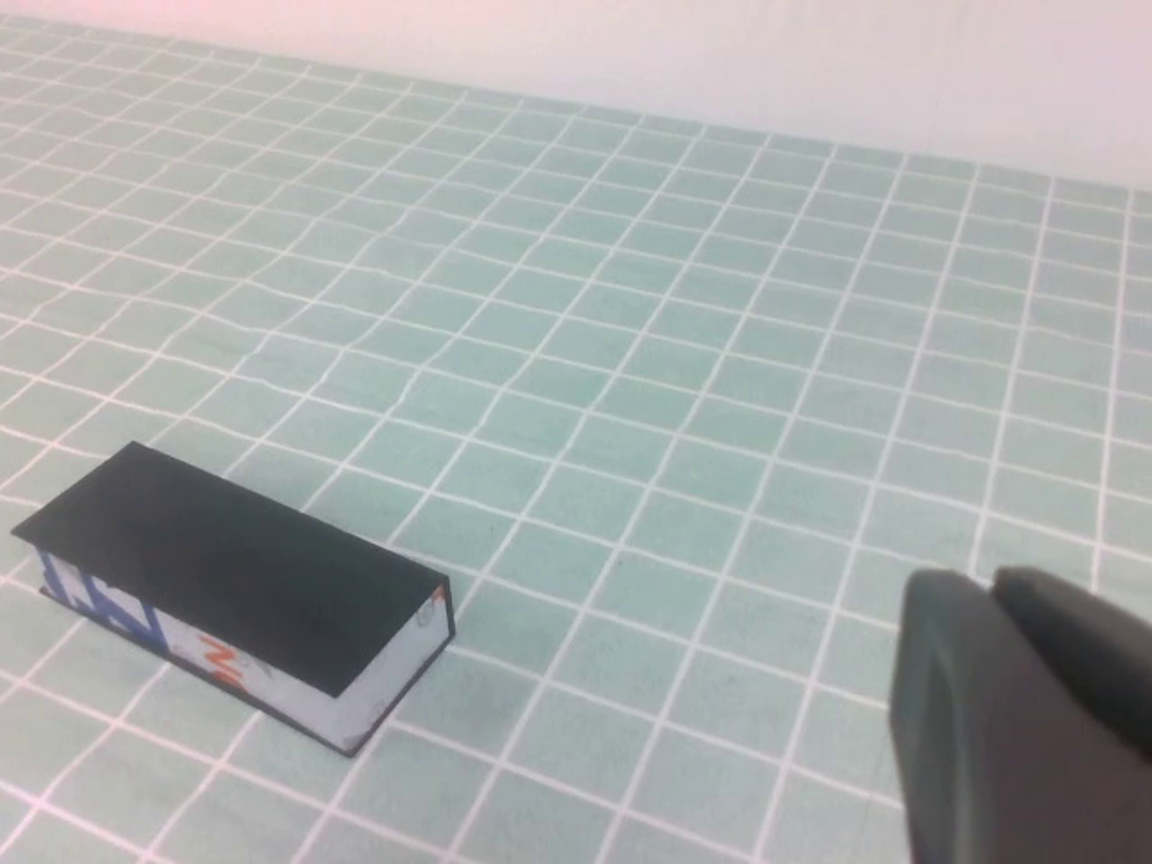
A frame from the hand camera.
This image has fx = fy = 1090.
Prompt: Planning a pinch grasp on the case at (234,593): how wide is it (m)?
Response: approx. 0.073 metres

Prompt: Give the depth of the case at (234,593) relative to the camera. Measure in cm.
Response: approx. 41.6 centimetres

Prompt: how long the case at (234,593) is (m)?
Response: approx. 0.168 metres

